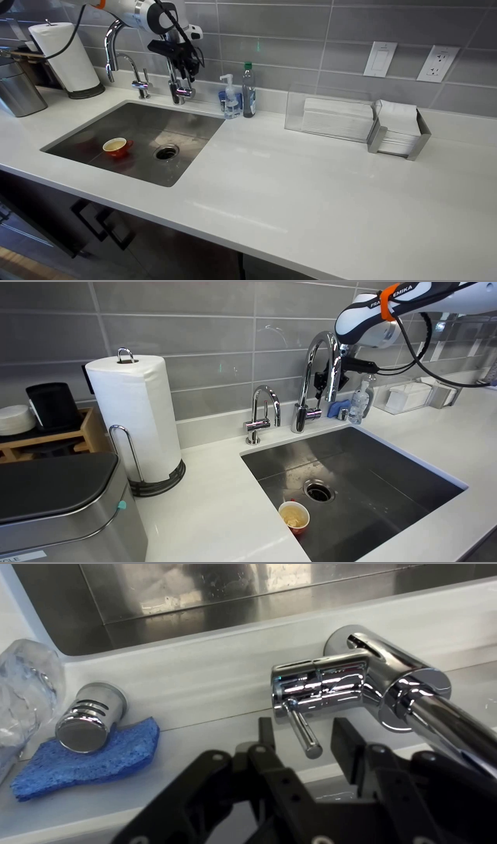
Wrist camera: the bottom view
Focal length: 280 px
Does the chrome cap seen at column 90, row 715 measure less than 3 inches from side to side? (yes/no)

yes

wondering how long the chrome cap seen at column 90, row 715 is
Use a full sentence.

The real-world length of the chrome cap seen at column 90, row 715 comes to approximately 2.6 inches.

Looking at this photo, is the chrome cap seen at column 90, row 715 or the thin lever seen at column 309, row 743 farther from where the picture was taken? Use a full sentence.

As for the chrome cap seen at column 90, row 715 and the thin lever seen at column 309, row 743, the farther away is the chrome cap.

